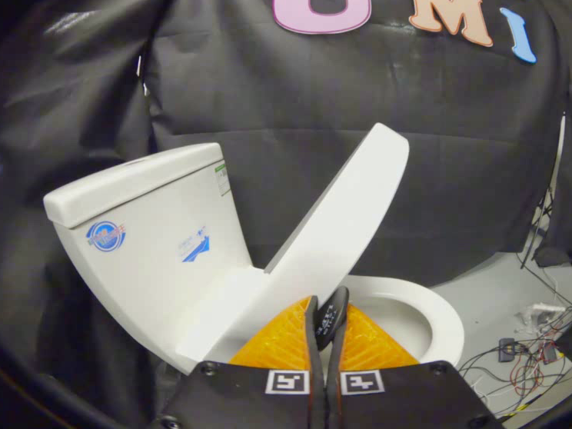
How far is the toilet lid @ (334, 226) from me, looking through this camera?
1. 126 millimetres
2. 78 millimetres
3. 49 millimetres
1
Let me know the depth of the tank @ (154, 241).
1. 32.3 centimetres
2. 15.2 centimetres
1
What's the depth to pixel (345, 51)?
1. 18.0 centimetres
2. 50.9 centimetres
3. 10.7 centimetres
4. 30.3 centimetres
2
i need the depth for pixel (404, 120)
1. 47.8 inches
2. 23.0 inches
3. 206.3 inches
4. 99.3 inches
2
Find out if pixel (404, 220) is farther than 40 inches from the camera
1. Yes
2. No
2
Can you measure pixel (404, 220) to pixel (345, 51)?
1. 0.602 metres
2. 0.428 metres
1
